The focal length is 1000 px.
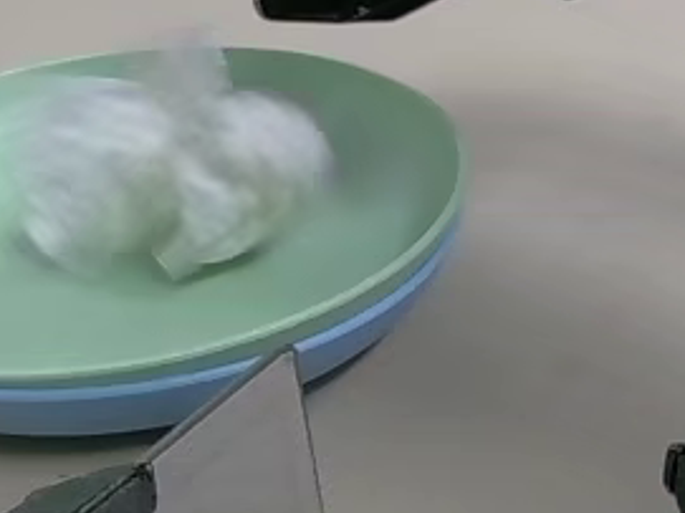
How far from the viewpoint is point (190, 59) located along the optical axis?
11.46 inches

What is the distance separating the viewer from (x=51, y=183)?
28.0cm

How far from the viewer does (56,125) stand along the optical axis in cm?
28.5

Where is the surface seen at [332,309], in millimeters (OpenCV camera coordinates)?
(-2, 12, 221)

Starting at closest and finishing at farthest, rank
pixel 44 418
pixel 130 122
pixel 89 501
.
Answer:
pixel 89 501 → pixel 44 418 → pixel 130 122

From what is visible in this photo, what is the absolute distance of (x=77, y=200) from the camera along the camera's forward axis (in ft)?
0.906

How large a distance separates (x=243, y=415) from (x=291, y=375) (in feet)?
0.046

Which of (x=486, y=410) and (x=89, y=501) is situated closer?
(x=89, y=501)

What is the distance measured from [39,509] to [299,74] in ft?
0.903

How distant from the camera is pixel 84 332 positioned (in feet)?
0.825

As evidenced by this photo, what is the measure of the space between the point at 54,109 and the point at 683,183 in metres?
0.198

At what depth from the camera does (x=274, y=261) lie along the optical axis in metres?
0.282

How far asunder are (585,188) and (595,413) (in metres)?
0.118

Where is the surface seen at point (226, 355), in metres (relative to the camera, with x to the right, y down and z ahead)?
(-0.024, 0.021, 0.209)

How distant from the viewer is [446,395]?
0.763 feet

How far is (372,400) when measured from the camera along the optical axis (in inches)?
9.03

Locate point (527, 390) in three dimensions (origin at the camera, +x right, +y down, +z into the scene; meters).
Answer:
(0.043, 0.032, 0.236)

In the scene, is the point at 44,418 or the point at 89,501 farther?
the point at 44,418

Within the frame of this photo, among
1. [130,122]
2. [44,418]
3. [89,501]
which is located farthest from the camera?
[130,122]

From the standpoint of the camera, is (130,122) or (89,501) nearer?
(89,501)

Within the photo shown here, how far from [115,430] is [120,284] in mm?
67

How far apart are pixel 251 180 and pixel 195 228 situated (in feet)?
0.068

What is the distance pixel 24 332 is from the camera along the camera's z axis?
25.1 cm
